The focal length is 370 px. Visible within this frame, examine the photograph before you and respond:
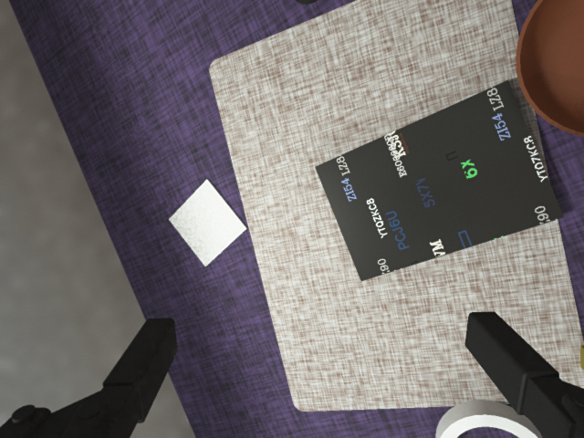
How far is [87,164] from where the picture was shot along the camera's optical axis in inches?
19.43

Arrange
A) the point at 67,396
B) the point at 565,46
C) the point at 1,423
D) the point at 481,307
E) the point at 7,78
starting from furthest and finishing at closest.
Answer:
the point at 7,78
the point at 67,396
the point at 1,423
the point at 481,307
the point at 565,46

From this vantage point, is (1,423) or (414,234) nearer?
(414,234)

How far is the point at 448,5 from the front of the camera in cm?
33.5

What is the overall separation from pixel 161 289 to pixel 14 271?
201mm

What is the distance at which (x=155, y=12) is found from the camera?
0.432 metres

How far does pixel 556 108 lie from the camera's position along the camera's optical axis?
307mm

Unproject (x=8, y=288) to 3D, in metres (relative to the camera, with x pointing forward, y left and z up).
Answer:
(0.478, 0.363, -0.089)

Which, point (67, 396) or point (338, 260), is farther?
point (67, 396)

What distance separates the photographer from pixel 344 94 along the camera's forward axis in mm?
374

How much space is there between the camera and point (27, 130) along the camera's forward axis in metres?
0.592

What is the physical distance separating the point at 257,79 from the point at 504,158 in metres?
0.253

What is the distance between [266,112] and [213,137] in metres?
0.072

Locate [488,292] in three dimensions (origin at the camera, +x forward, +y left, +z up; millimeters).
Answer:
(354, -187, -70)

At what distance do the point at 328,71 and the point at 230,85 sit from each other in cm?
11.0

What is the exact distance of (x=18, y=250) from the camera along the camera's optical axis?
508mm

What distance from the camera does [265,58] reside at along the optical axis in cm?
39.6
